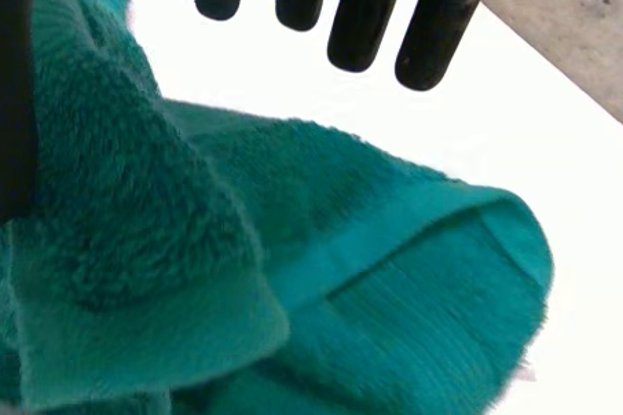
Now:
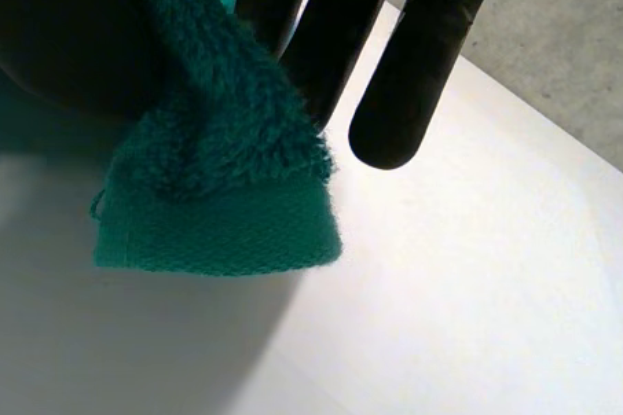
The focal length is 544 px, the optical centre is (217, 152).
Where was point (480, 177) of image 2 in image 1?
out of view
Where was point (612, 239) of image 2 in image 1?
out of view
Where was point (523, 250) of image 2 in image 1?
out of view
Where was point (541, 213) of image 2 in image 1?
out of view
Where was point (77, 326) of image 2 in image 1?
out of view
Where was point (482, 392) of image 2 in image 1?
out of view
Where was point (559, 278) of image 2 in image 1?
out of view
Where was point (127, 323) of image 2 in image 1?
out of view
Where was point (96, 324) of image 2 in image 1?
out of view
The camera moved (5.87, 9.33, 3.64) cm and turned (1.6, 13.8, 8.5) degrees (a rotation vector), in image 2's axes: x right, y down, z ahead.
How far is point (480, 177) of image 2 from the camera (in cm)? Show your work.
Match in image 1: out of view, so can't triangulate
Depth ≈ 34.4 cm
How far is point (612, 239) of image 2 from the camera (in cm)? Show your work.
Match in image 1: out of view, so can't triangulate
Depth ≈ 39.2 cm
